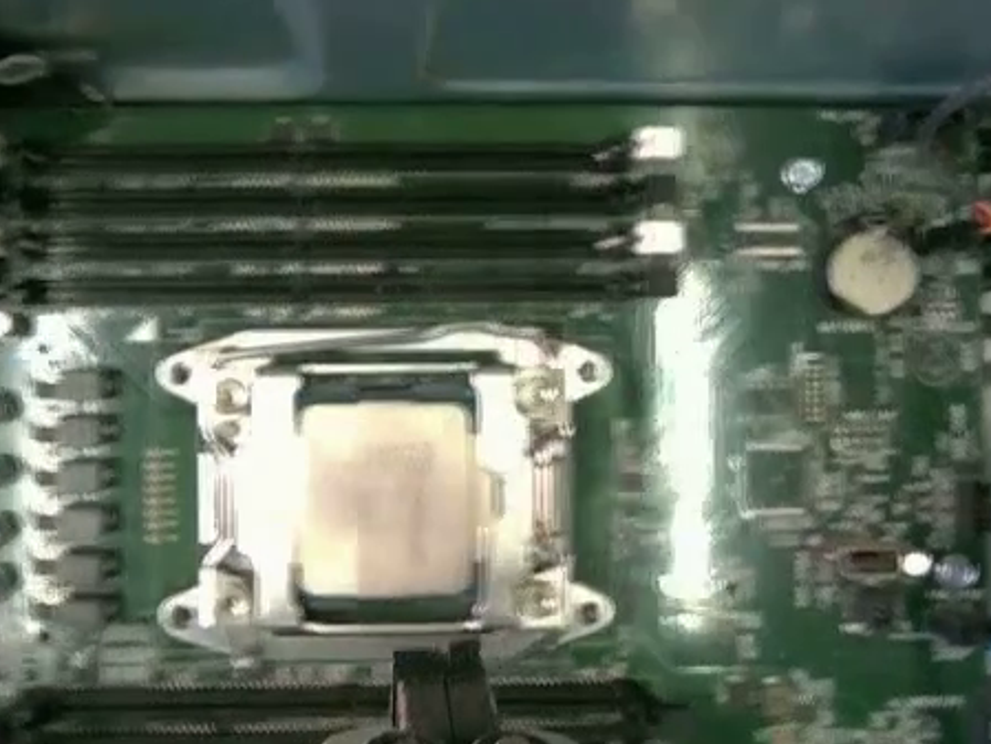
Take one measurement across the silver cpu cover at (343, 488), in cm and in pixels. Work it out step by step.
Physical size ≈ 8.3 cm
Edges: (202, 490), (569, 487)
Size in pixels = √((569 - 202)² + (490 - 487)²) = 367 px
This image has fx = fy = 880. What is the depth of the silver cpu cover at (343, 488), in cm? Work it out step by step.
Depth = focal length · physical size / size in pixels = 880 · 8.3 / 367 = 19.9 cm
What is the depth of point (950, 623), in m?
0.203
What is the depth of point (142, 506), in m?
0.201
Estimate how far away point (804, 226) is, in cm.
20.6
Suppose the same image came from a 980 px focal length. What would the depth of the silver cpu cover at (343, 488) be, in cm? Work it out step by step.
Depth = focal length · physical size / size in pixels = 980 · 8.3 / 367 = 22.2 cm
